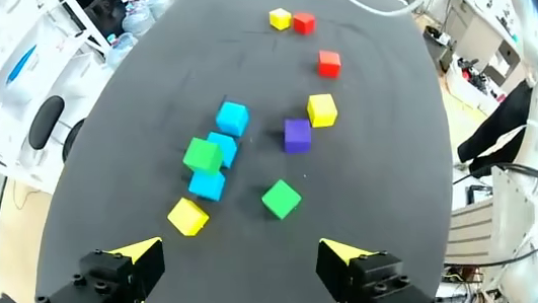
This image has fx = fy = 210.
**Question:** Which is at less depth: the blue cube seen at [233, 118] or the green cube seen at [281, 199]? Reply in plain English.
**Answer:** In this photo, of the blue cube seen at [233, 118] and the green cube seen at [281, 199], the one closer to the camera is the green cube.

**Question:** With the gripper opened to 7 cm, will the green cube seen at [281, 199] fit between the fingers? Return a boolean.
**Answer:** true

